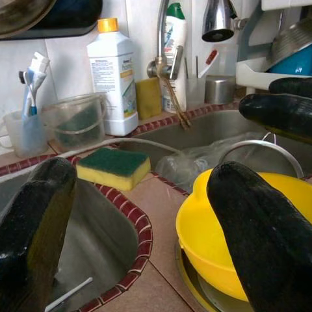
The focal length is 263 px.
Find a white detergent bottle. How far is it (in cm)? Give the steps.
Pixel: (112, 75)
Edge pixels: (108, 18), (116, 135)
Size in the image = sqrt((116 - 108)**2 + (135 - 18)**2) = 117 px
Actual size ~ 22.0 cm
Distance = focal length * actual size / size in the image = 263 * 22.0 / 117 = 49.5 cm
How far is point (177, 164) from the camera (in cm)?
56.3
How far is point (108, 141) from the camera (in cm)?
50.9
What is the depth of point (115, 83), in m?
0.501
